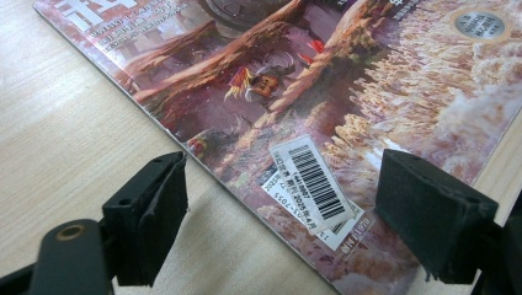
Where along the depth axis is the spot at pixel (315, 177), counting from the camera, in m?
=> Around 0.110 m.
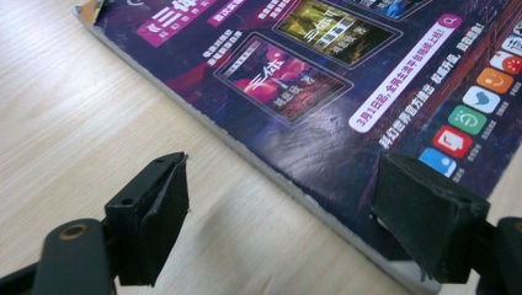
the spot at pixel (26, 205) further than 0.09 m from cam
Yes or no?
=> Yes.
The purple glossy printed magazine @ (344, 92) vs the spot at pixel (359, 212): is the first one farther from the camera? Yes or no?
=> Yes.
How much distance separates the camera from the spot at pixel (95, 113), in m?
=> Around 0.156 m.
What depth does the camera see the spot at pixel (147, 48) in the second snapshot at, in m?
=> Around 0.164 m.
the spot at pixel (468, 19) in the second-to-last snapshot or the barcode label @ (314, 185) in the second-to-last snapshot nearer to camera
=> The barcode label @ (314, 185) in the second-to-last snapshot.
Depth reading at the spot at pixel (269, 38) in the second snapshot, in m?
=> Around 0.160 m.
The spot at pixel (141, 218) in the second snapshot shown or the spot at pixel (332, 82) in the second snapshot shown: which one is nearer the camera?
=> The spot at pixel (141, 218) in the second snapshot shown.
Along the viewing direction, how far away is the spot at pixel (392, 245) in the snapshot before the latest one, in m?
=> Around 0.100 m.
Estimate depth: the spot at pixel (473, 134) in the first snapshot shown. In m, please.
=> Around 0.122 m.
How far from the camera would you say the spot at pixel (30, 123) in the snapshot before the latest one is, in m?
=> Around 0.136 m.
